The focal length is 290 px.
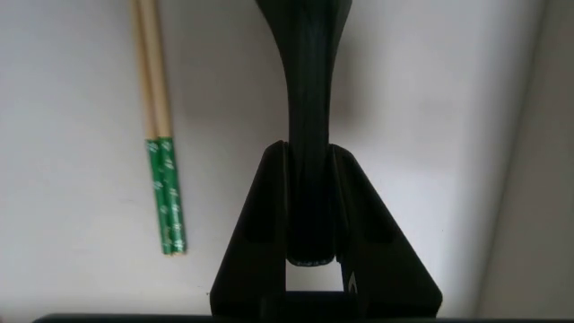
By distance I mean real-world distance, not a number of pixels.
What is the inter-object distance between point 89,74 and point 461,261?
0.250 meters

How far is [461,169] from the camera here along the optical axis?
170 millimetres

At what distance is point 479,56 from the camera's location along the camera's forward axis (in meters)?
0.156

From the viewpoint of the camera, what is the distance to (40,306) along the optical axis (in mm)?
199

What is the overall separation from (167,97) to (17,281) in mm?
164

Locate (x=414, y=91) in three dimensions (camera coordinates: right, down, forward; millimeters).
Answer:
(71, -39, 161)

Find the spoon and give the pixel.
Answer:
[306, 90]

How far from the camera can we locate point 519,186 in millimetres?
160

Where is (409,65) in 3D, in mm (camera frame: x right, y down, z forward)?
(66, -51, 156)

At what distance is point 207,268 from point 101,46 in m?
0.144

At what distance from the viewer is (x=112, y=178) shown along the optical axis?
0.598ft

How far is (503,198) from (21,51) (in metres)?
0.284

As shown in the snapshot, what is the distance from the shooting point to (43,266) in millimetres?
191

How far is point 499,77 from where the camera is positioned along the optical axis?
0.158 meters

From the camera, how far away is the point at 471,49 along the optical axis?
154 mm
